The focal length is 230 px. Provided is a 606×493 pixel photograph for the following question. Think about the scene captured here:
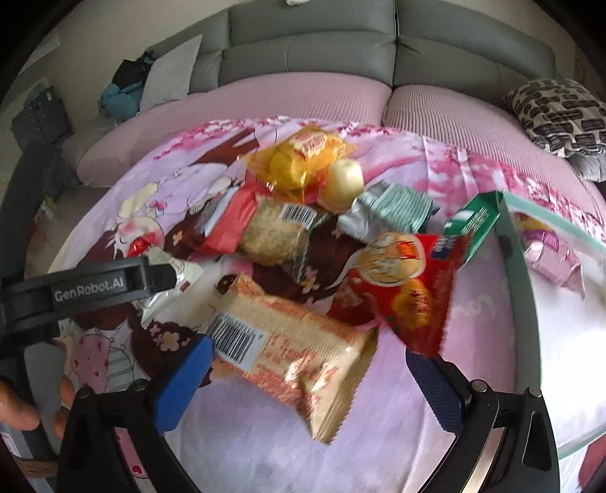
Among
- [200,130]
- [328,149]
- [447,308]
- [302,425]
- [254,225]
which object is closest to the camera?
[447,308]

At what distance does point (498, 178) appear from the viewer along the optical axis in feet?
0.68

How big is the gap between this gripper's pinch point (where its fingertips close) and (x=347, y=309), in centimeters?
2.6

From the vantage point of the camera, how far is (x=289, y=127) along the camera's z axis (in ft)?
0.99

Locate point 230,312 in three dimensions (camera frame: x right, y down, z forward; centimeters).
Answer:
(-4.1, 2.4, 12.0)

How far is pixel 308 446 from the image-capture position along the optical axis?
0.330ft

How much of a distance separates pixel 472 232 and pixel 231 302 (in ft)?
0.51

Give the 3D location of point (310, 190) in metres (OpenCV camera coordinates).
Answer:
(0.003, -0.069, 0.200)

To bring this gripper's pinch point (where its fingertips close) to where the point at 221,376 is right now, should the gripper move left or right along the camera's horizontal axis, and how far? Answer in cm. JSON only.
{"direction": "left", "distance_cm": 5.4}

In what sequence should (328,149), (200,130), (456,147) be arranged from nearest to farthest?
1. (328,149)
2. (456,147)
3. (200,130)

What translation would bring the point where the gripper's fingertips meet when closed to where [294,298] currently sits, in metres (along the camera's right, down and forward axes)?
(-0.010, -0.016, 0.024)

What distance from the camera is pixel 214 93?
61.1 cm

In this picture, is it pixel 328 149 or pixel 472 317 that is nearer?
pixel 472 317

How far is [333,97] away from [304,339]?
539mm

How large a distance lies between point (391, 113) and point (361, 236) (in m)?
0.43

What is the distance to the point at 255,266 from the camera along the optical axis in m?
0.17

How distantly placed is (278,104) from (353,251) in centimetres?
43.5

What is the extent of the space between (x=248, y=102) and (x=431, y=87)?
0.60 metres

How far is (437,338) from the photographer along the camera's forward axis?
7.9 cm

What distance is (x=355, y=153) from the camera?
9.69 inches

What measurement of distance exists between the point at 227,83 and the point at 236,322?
1.17 metres

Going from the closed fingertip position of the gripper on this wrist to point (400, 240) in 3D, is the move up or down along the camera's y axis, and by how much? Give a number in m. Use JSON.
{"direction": "up", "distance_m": 0.050}

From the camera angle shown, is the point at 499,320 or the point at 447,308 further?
the point at 499,320

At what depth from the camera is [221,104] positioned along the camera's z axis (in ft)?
1.61

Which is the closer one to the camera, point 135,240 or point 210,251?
point 210,251

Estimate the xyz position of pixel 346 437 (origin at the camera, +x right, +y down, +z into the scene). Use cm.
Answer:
(2.2, 9.3, 10.1)

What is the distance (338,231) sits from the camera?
7.12 inches
